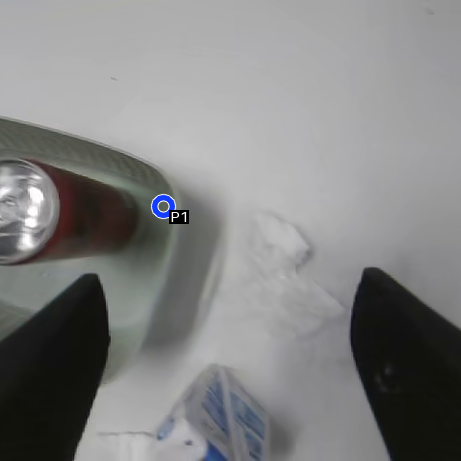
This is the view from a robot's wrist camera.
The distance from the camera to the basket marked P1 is 36.8 centimetres.
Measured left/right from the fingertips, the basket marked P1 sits 4.9 centimetres to the left.
